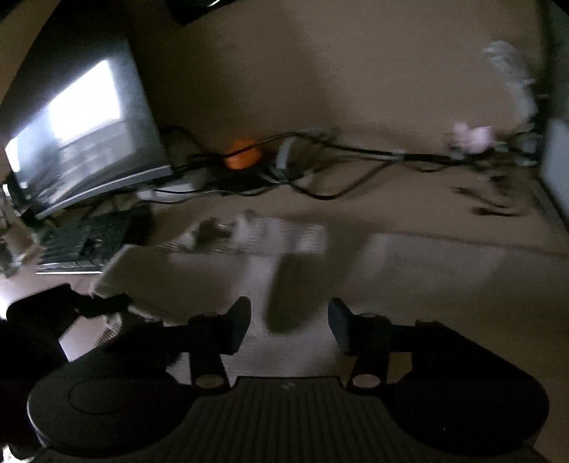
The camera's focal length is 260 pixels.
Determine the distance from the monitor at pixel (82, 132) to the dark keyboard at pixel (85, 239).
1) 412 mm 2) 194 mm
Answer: 2)
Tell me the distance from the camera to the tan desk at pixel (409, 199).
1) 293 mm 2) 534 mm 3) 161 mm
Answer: 1)
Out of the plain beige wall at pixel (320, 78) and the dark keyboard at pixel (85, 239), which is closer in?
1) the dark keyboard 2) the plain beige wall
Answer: 2)
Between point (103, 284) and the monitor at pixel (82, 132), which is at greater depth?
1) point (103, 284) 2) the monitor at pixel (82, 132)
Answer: 2)
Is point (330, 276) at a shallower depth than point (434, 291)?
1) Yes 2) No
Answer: 2)
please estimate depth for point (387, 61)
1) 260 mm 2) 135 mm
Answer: 1)
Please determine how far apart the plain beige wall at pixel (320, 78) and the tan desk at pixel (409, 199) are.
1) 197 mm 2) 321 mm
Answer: 1)
